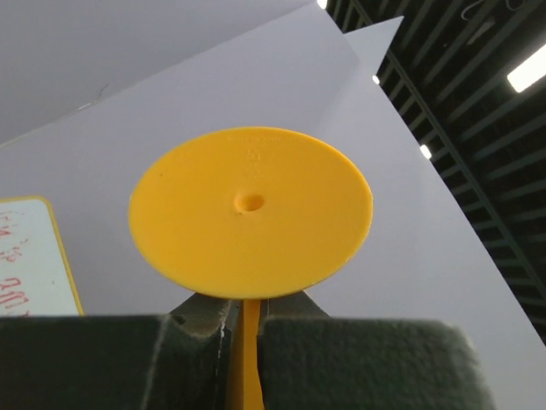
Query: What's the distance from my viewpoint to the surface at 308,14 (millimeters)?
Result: It's roughly 790 millimeters from the lens.
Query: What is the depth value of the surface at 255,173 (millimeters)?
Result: I'd estimate 112 millimeters.
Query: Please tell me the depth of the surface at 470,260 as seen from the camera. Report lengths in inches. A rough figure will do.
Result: Looks like 26 inches.
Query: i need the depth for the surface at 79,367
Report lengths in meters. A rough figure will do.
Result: 0.03 meters from the camera.
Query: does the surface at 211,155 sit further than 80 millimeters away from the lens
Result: Yes
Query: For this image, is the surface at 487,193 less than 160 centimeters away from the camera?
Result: No
